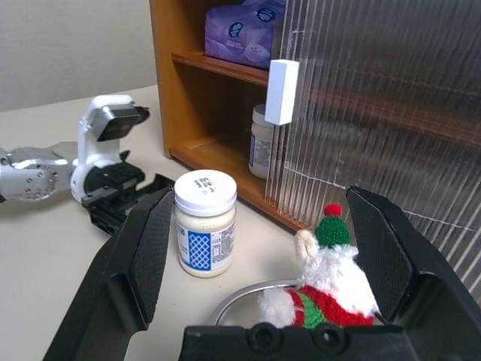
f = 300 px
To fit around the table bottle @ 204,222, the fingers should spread 0.051 m.
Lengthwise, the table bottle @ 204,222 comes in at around 0.099 m.
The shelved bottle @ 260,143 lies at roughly 0.360 m from the camera.
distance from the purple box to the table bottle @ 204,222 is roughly 0.225 m
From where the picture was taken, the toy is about 0.186 m away.
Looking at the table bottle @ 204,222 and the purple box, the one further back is the purple box.
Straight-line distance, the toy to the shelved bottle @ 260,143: 0.207 m.
